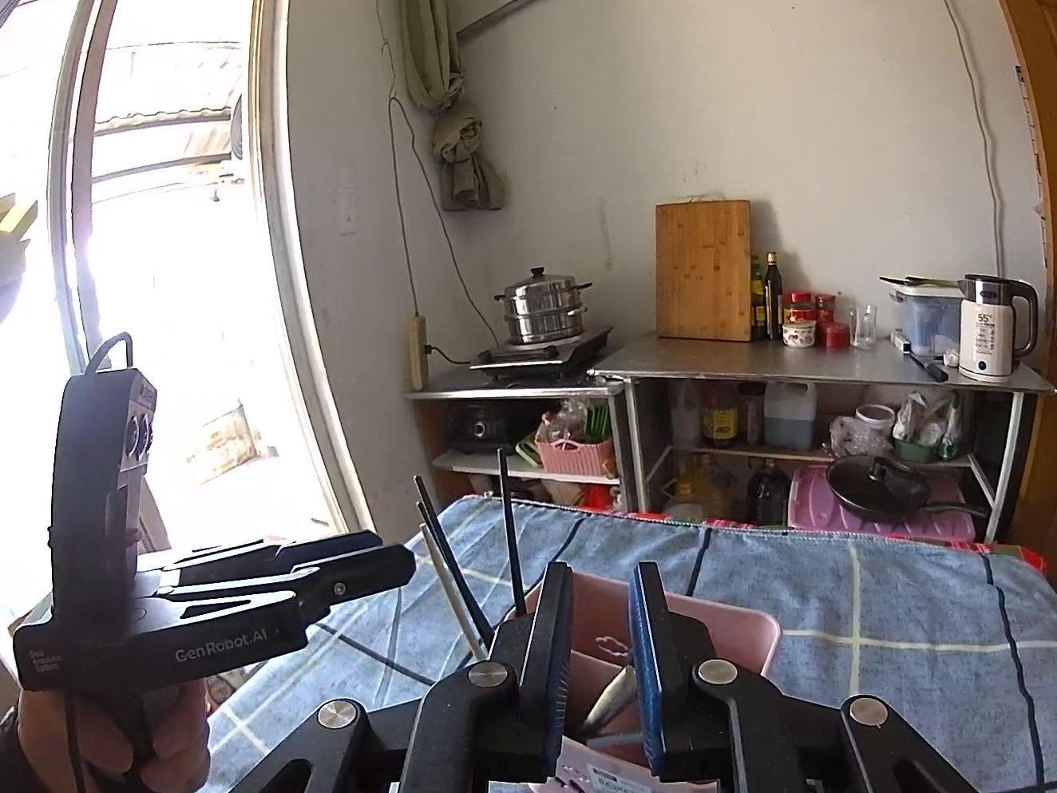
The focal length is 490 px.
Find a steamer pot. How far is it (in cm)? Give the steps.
Position in the image: (545, 311)
Opposite edges: (505, 310), (581, 298)
Span in the image = sqrt((581 - 505)^2 + (310 - 298)^2) = 77 px
Real span ≈ 23.2 cm
Depth = focal length * real span / span in the image = 490 * 23.2 / 77 = 147.6 cm
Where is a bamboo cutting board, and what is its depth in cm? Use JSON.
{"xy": [702, 271], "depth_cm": 140.8}
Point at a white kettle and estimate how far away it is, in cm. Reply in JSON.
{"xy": [992, 331], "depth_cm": 80.0}
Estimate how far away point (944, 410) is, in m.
1.19
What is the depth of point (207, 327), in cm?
265.7
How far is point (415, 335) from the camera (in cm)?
144.6
